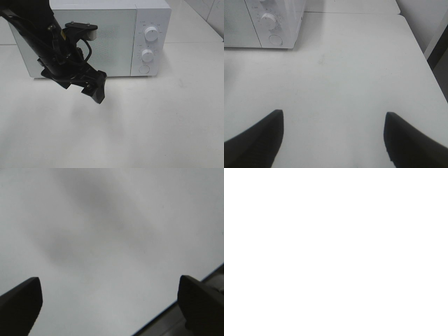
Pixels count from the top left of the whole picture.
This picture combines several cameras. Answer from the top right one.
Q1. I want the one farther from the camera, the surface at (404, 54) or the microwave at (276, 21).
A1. the surface at (404, 54)

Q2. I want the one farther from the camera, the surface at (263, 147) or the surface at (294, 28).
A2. the surface at (294, 28)

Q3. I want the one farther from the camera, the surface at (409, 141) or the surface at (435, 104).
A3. the surface at (435, 104)

